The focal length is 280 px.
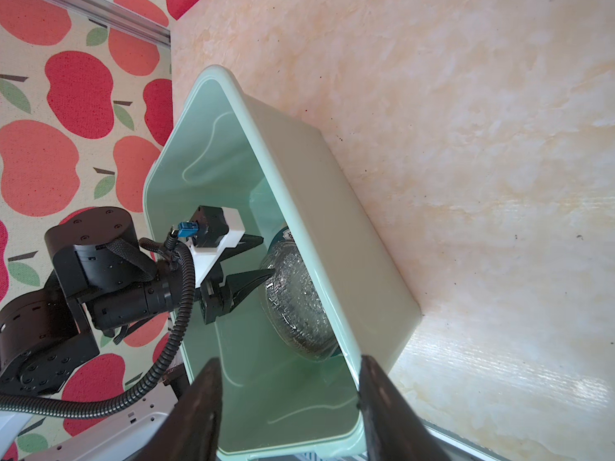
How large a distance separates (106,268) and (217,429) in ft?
0.68

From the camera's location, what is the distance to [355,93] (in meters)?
0.39

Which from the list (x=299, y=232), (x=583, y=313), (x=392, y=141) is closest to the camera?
(x=299, y=232)

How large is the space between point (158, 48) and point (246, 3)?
1.290 feet

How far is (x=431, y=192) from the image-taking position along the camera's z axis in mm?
344

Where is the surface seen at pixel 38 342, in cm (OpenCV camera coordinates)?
(-21.7, 8.4, 21.2)

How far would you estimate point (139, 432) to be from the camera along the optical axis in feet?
1.34

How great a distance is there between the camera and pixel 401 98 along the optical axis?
0.36 meters

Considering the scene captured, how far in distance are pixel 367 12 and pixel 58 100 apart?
26.42 inches

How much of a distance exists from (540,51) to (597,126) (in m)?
0.08

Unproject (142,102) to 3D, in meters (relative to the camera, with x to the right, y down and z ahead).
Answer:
(-0.455, -0.331, 0.718)

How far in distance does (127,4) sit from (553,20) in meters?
0.83

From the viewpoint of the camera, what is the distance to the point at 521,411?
1.018 feet

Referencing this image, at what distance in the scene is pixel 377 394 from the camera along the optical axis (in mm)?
84

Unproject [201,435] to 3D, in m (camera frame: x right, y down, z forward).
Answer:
(-0.030, 0.053, 0.079)

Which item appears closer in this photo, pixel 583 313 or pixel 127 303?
pixel 127 303

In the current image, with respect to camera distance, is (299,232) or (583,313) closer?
(299,232)

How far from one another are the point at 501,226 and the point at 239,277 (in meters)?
0.29

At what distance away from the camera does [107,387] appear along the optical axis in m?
0.69

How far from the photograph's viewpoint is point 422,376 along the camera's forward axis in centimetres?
36.6

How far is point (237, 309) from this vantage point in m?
0.41

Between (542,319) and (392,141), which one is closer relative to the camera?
(542,319)

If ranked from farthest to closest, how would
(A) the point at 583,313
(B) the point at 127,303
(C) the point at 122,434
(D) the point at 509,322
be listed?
(C) the point at 122,434
(D) the point at 509,322
(A) the point at 583,313
(B) the point at 127,303
